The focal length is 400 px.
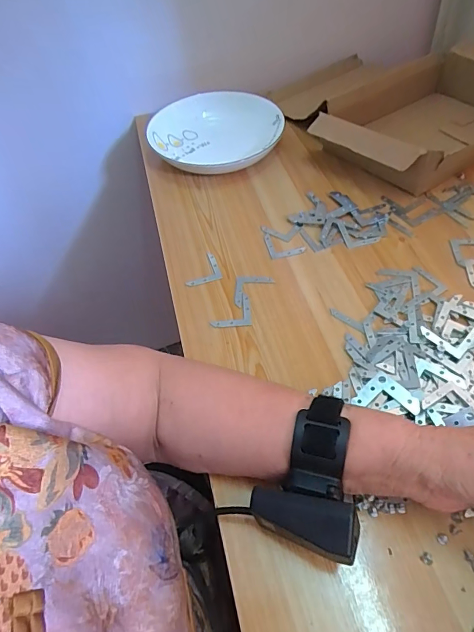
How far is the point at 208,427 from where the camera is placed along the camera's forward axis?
0.933 feet

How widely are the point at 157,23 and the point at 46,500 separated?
24.45 inches

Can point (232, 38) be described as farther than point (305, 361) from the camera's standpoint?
Yes

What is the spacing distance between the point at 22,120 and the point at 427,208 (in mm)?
842

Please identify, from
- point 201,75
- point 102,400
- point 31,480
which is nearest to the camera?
point 31,480

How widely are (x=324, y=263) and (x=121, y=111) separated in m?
0.707

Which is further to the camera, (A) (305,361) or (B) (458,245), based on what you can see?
(B) (458,245)

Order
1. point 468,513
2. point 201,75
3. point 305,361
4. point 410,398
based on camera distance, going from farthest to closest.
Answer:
point 201,75 > point 305,361 > point 410,398 > point 468,513

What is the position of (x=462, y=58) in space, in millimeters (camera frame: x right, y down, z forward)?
(369, -421, 654)

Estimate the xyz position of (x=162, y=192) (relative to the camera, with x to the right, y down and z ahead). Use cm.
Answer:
(-10.0, -16.6, 53.9)

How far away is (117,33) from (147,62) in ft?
0.223

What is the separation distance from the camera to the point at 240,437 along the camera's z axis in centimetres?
27.9

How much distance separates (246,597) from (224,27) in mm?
685

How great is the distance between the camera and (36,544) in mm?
162

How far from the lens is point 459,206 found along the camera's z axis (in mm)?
505

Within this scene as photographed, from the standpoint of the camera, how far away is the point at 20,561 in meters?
0.154

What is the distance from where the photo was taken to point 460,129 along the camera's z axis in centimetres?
63.4

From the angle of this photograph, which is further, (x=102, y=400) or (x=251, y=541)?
(x=251, y=541)

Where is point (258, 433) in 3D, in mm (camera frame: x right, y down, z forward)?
(15, 81, 276)

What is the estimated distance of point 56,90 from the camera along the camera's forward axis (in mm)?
807

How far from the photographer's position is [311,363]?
37.7cm

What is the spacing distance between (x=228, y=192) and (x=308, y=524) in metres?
0.421

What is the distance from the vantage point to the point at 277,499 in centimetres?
26.9
